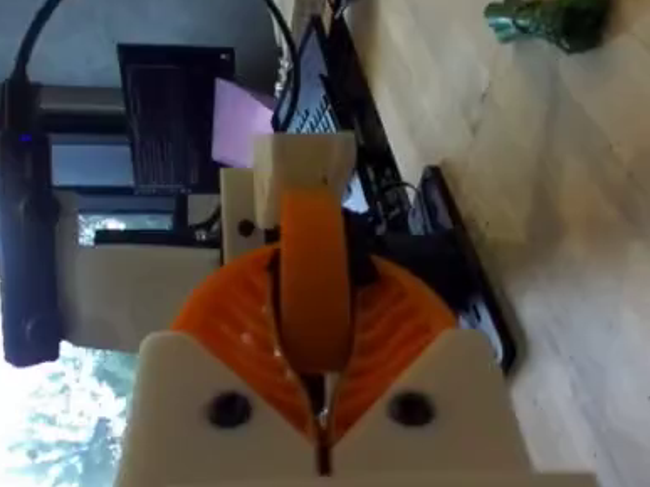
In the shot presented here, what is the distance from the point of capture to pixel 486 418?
0.138 metres

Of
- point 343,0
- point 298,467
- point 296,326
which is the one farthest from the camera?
point 343,0

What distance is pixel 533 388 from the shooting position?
39.7 centimetres

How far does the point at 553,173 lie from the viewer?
1.253ft

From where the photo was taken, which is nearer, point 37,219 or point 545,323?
point 37,219

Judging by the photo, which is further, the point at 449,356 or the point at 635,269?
the point at 635,269

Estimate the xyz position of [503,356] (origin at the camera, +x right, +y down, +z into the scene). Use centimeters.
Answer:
(12.0, 7.7, 41.9)

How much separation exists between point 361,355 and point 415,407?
2.7cm

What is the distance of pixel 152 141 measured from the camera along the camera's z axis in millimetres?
1942

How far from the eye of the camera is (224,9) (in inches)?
107.52

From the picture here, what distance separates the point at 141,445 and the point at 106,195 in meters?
2.890

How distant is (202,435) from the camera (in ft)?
0.441

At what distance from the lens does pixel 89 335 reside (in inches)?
13.32

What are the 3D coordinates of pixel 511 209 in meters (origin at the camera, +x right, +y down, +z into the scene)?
(0.128, -0.024, 0.428)

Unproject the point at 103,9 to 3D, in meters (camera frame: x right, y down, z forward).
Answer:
(-0.970, -1.026, 2.664)

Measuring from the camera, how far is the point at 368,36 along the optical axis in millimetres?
789

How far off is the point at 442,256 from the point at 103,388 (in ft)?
8.185

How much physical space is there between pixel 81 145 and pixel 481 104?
2.726 metres

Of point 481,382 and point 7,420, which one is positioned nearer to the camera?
point 481,382

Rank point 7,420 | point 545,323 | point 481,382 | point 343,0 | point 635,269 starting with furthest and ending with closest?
point 7,420
point 343,0
point 545,323
point 635,269
point 481,382

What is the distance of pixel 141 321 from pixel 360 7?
24.73 inches

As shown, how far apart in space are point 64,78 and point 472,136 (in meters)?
2.767

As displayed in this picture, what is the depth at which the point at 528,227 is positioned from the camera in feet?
1.339
